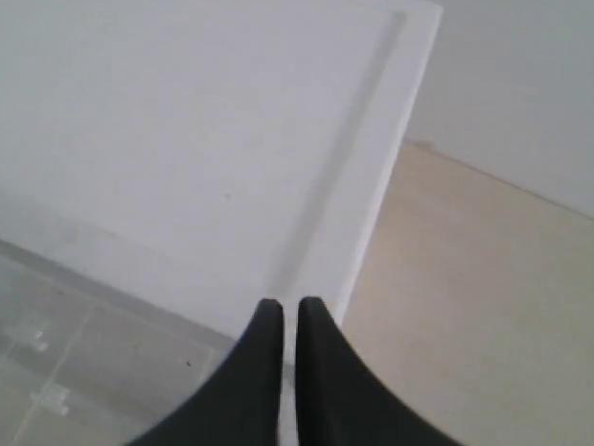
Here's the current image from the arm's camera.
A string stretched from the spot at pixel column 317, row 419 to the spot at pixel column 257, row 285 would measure 111 mm.
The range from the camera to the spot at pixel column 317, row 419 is 72 mm.
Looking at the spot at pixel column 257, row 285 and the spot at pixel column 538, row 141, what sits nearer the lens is the spot at pixel column 257, row 285.
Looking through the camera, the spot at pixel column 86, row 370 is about 383 mm away.
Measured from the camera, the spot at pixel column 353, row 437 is 64 mm away.
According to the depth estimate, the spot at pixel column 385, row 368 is 404 mm from the camera.
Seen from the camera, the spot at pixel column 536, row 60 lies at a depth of 421 mm.
